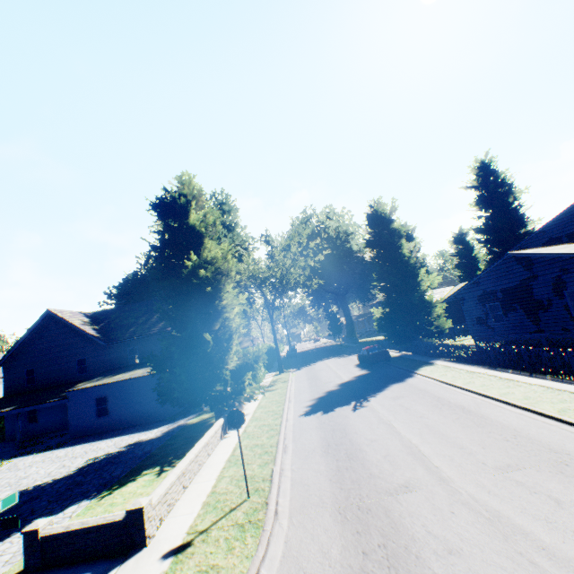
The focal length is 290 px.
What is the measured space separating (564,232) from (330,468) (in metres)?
29.9

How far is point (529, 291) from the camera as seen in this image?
19.2 m

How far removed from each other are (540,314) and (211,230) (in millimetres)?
22355

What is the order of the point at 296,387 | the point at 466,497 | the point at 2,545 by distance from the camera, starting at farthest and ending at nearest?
the point at 296,387
the point at 2,545
the point at 466,497

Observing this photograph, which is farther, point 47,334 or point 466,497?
point 47,334

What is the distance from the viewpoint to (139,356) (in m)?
27.2

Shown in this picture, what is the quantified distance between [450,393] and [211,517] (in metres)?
11.7

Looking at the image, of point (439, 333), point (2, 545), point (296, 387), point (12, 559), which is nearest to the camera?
point (12, 559)

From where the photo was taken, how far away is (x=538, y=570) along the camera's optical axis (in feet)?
14.1

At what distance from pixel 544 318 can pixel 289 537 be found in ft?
69.2

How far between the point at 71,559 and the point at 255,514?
4.32 metres

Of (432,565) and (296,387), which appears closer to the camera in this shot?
(432,565)

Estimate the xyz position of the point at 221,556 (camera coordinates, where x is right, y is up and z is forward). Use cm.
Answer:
(-134, -547, 583)

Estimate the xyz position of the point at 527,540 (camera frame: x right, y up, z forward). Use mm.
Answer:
(4067, -4280, 4848)

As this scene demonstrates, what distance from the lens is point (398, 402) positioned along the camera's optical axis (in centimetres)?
1389

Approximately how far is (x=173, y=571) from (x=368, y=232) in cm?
2860

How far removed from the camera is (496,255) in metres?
43.9

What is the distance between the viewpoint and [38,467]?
15.4 metres

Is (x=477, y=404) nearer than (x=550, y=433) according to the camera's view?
No

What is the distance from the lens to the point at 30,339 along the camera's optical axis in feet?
91.4

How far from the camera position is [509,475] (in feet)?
21.9

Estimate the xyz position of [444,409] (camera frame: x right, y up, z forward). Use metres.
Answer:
(6.43, -5.00, 11.72)

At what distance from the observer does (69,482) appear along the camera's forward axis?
12.1 m
